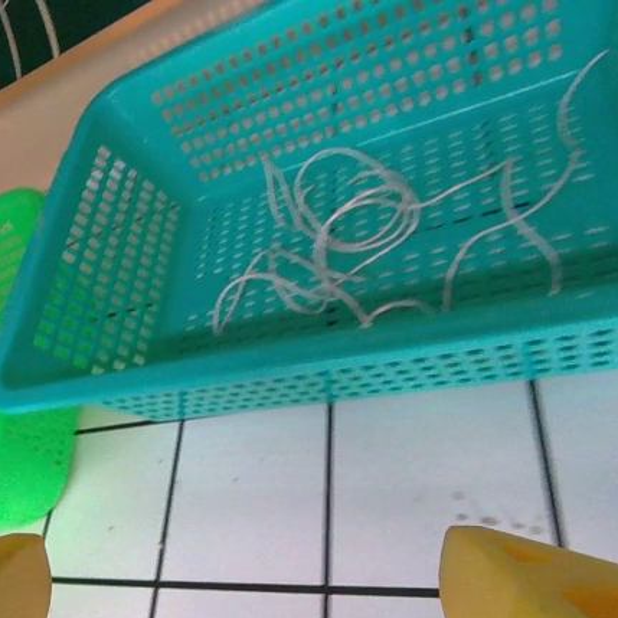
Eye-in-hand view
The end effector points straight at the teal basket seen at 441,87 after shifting 13.0 centimetres to the right and 6.3 centimetres up.
